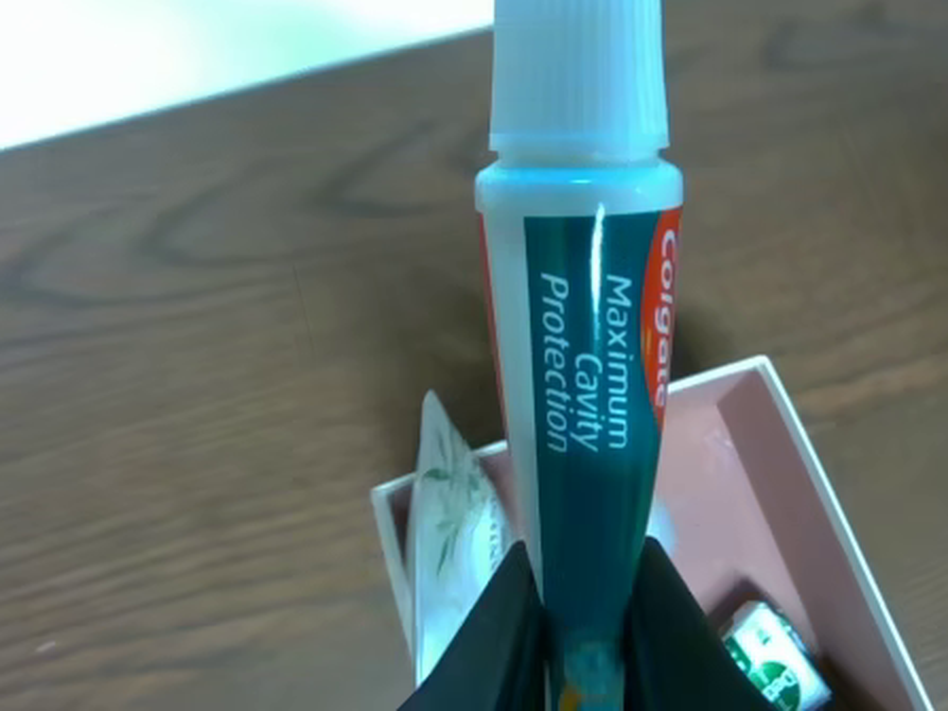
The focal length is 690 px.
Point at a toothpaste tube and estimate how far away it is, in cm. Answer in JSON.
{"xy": [580, 189], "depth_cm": 6.0}
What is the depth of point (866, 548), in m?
0.389
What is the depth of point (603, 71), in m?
0.061
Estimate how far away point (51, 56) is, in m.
0.399
